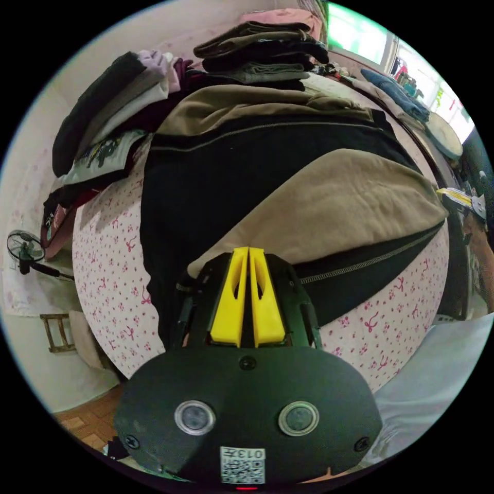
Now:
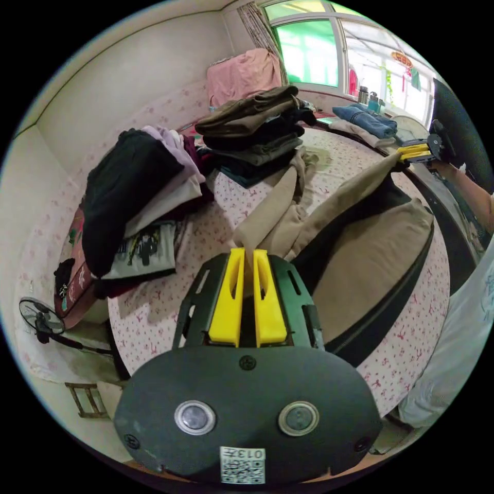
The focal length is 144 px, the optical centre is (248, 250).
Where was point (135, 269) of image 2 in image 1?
[91, 171]
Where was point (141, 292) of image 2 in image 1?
[99, 201]
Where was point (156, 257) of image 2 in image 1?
[110, 158]
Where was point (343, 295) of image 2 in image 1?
[294, 220]
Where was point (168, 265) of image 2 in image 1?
[118, 165]
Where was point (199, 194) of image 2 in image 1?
[164, 97]
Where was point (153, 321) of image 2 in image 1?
[98, 229]
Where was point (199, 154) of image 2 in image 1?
[189, 73]
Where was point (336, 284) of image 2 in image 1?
[288, 202]
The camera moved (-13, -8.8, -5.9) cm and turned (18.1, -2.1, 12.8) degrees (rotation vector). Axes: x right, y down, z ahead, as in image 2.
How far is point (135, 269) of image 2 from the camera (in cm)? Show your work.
In image 1: (91, 171)
Lens distortion: too large to triangulate
Depth ≈ 31.2 cm
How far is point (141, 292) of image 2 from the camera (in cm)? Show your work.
In image 1: (99, 201)
Lens distortion: too large to triangulate
Depth ≈ 38.9 cm
